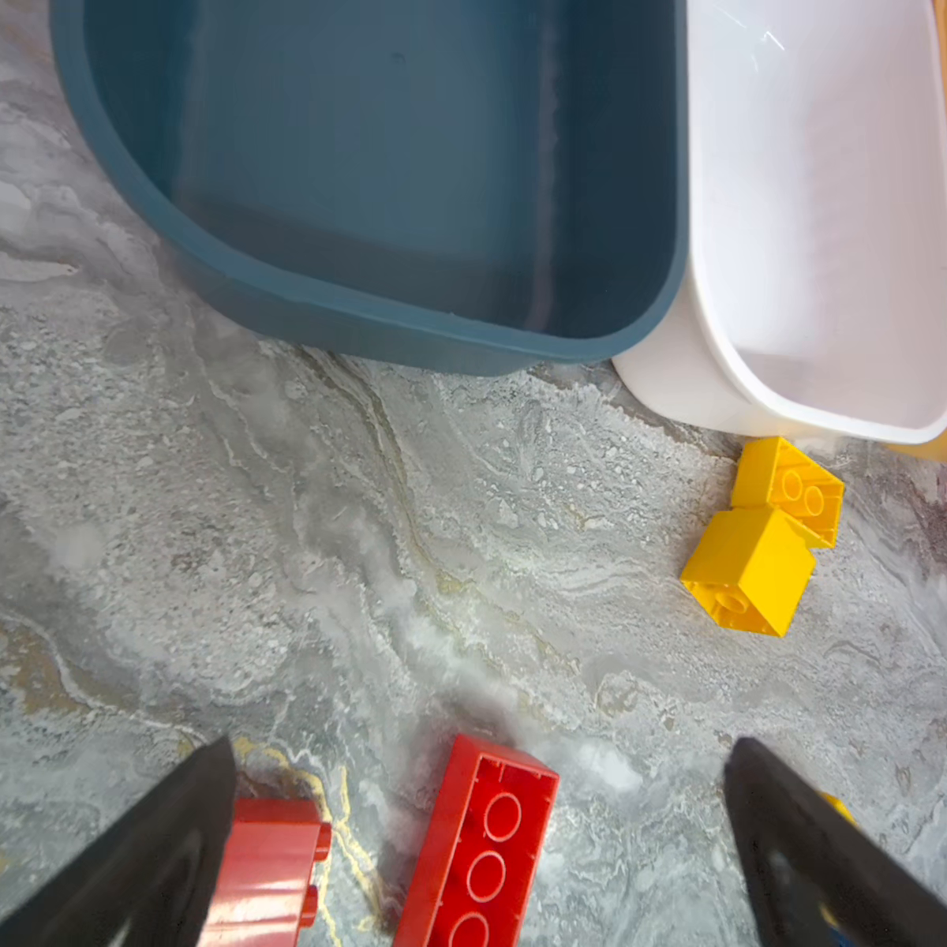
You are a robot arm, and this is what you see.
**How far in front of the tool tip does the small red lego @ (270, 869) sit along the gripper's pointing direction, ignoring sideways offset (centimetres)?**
2.3

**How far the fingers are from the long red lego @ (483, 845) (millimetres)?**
98

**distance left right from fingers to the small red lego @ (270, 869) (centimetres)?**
left: 5.7

